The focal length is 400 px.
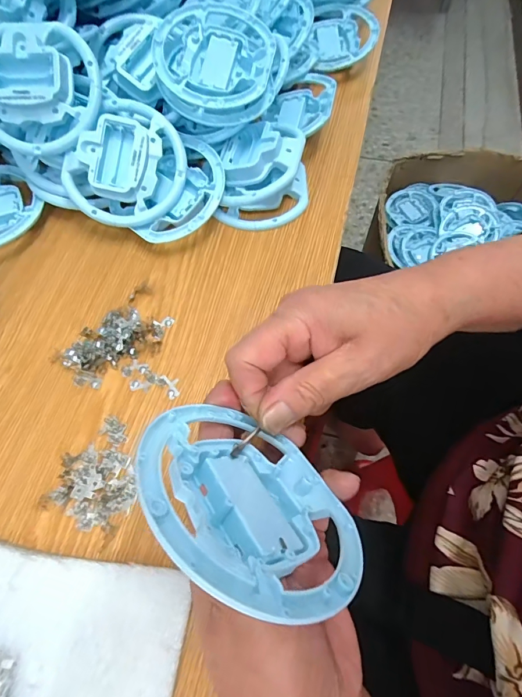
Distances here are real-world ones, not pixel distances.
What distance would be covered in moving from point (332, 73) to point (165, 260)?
30.5cm

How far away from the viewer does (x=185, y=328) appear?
0.32m

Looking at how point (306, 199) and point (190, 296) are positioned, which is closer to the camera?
point (190, 296)

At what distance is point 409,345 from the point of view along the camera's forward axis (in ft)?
0.69

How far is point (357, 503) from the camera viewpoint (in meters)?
0.98

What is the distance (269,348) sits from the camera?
20.6 centimetres

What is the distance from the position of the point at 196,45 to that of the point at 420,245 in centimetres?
58.3

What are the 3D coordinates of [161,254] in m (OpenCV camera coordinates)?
(-0.088, -0.083, 0.352)

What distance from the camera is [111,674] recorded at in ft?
0.71

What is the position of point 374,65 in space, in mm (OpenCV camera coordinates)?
(131, -327, 455)

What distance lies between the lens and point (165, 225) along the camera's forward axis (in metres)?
0.35

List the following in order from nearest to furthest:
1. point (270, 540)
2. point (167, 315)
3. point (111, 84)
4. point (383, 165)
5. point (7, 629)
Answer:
point (270, 540), point (7, 629), point (167, 315), point (111, 84), point (383, 165)

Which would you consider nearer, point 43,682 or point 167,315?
point 43,682

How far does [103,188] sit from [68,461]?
0.21 meters

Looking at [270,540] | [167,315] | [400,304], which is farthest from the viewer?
[167,315]

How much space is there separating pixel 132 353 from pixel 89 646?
0.18m

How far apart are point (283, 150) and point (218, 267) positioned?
4.67 inches

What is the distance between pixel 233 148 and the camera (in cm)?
36.1

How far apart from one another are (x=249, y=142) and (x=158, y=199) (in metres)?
0.10

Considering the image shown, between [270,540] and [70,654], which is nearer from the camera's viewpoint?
[270,540]

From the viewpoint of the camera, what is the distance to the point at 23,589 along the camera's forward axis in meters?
0.24

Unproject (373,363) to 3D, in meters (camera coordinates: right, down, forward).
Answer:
(0.058, 0.008, 0.206)

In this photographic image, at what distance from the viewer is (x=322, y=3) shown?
45.1cm
